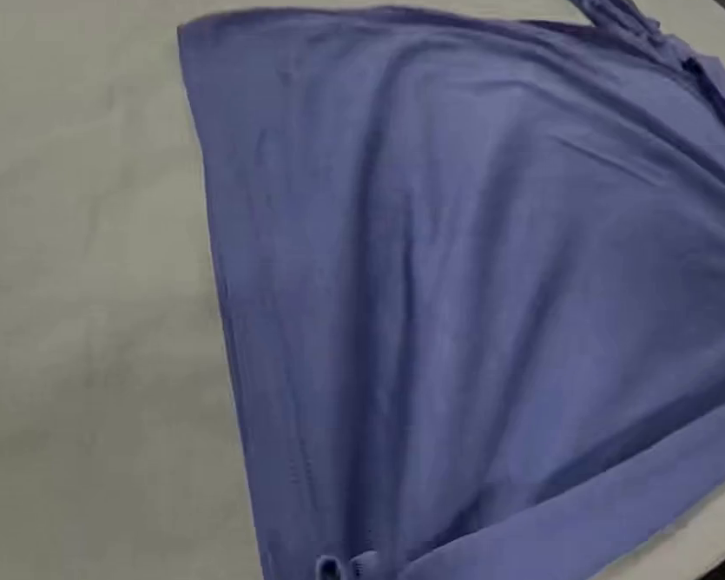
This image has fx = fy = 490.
I need to know if the spot at pixel (499,138) is closer than 100 millimetres to the camera. Return JSON. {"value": false}
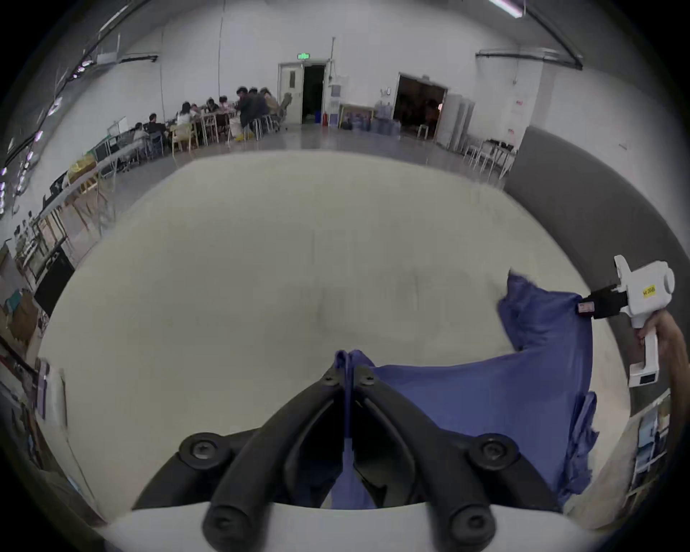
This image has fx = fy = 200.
I need to know if the spot at pixel (452,336) is closer than 200 millimetres to the camera. Return JSON. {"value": false}
